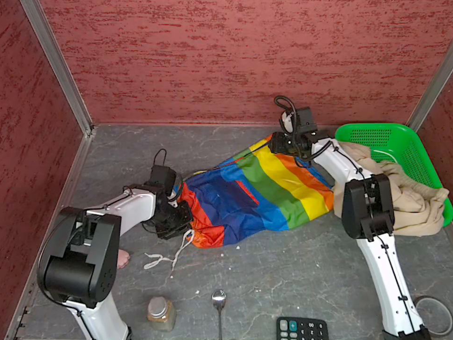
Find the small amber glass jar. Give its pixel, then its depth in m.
(161, 313), 0.724 m
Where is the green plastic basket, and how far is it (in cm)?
(397, 143), 109.7 cm
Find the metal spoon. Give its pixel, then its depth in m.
(220, 297), 0.842 m
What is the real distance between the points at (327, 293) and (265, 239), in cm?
21.1
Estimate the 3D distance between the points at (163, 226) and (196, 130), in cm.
47.4
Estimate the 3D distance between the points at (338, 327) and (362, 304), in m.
0.09
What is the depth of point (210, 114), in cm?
123.6
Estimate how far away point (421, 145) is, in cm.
108.0
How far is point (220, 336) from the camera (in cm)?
79.6
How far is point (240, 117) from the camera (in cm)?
125.0
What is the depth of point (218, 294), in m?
0.84
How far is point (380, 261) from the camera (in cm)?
69.5
